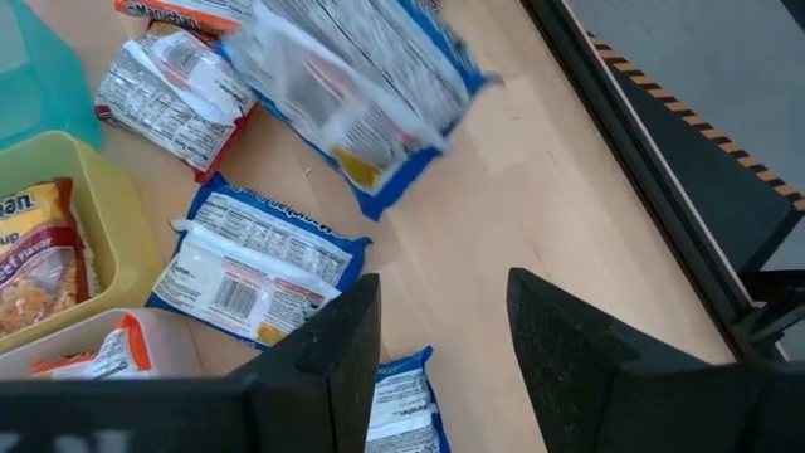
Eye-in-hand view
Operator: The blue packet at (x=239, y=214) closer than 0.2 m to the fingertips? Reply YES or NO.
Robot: NO
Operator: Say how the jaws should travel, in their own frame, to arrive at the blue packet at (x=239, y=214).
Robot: left 0.135 m, down 0.047 m and forward 0.199 m
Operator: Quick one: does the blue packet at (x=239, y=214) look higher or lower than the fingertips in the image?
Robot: higher
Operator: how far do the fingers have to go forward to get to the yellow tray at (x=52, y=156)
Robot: around 0.210 m
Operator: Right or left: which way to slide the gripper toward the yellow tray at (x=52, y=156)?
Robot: left
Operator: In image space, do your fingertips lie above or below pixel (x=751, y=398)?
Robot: above
